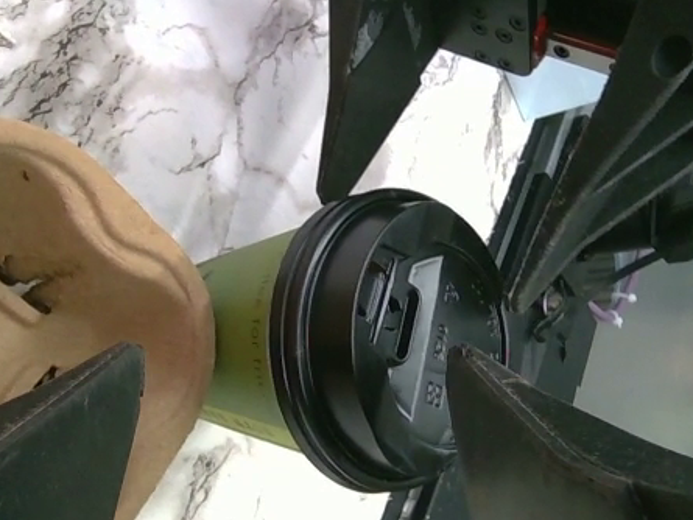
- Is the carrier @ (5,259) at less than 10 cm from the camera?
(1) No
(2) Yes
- 1
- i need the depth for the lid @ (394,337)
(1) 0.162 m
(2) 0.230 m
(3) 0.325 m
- 1
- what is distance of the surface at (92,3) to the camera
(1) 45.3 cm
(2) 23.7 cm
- 2
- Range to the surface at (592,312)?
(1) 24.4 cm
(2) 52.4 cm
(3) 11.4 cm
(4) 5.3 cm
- 2
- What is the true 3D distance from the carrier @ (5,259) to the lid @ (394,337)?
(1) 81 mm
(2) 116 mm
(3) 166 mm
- 2
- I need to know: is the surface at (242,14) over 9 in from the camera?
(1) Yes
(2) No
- 1
